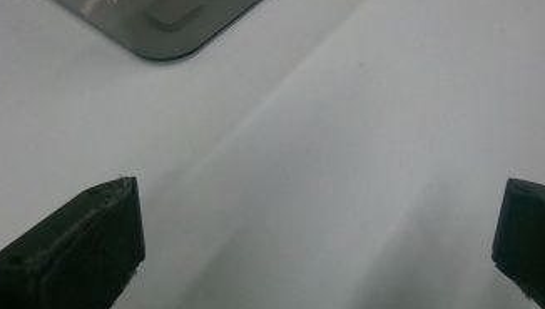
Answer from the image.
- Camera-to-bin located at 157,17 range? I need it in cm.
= 18.0
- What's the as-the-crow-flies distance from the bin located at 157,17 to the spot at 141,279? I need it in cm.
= 12.4
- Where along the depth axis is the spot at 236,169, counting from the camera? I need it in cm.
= 13.7
